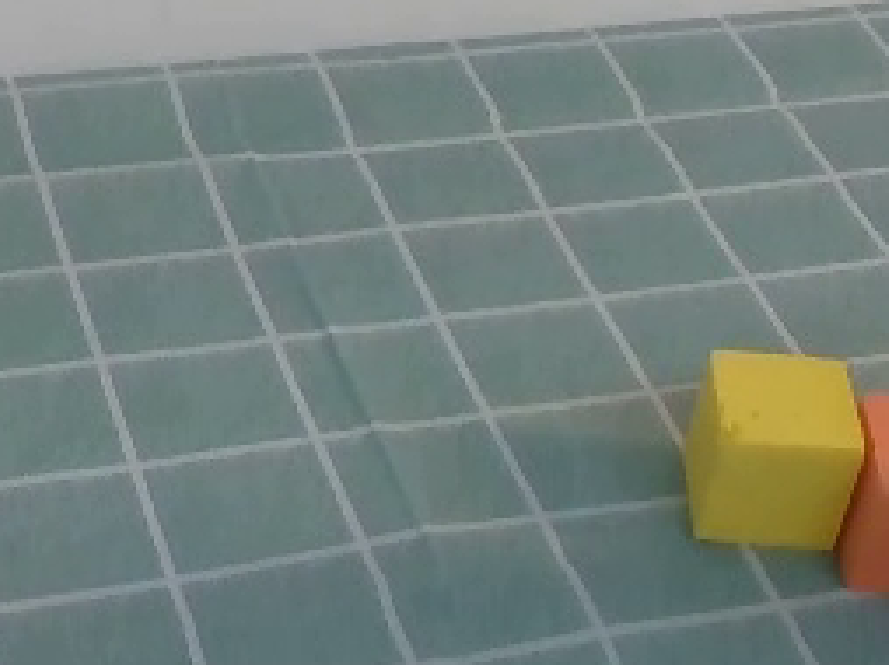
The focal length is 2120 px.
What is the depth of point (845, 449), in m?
0.517
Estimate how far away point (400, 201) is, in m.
0.633
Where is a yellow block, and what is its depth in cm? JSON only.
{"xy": [771, 460], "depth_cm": 51.8}
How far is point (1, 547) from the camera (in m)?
0.514
